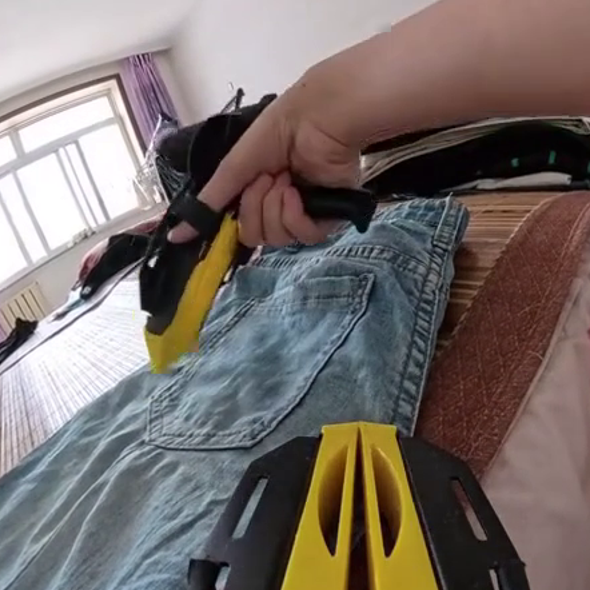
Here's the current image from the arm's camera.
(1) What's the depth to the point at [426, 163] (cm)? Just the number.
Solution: 110.3
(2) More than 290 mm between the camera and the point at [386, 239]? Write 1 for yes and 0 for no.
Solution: 1
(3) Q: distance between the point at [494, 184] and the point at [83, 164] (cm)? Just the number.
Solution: 568.3
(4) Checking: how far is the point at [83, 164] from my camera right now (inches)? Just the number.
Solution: 202.6
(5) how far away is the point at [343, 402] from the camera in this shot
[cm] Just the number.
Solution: 33.0
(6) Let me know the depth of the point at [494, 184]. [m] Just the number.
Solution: 1.035
